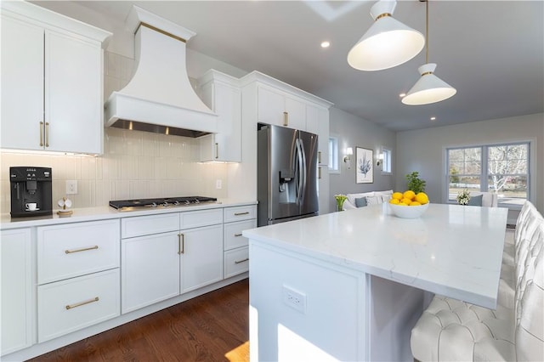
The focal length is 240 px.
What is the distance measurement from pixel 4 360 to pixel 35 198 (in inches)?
39.9

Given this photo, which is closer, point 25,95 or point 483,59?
point 25,95

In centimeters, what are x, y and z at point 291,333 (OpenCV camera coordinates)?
(8, 65, 102)

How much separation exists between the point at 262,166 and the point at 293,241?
6.19 ft

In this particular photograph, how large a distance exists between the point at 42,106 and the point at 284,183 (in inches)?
88.2

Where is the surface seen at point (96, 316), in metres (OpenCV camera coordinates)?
(-1.29, 1.00, 1.77)

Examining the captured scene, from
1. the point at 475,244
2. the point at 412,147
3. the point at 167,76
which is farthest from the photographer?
the point at 412,147

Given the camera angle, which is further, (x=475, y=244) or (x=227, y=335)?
(x=227, y=335)

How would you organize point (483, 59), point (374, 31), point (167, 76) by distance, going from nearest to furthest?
point (374, 31)
point (167, 76)
point (483, 59)

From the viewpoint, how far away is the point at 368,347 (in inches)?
31.7

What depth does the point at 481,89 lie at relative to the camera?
4090 mm

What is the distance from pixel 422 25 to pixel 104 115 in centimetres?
323

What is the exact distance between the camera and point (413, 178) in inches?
277

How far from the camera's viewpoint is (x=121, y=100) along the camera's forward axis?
1.96 metres

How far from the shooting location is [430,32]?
8.36 ft

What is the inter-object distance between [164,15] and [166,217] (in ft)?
6.25

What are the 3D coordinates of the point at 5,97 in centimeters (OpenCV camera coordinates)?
(-178, -56, 161)

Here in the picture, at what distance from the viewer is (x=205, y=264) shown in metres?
2.38

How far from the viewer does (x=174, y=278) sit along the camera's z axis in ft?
7.14

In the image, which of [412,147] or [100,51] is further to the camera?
[412,147]

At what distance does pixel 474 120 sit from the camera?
244 inches

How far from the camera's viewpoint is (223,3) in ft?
6.95

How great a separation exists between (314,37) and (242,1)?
0.88 meters
